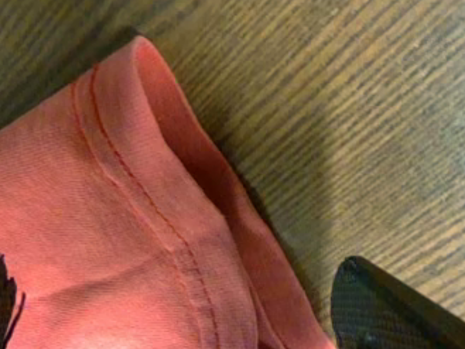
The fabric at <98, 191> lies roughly 30 mm from the fingertips.
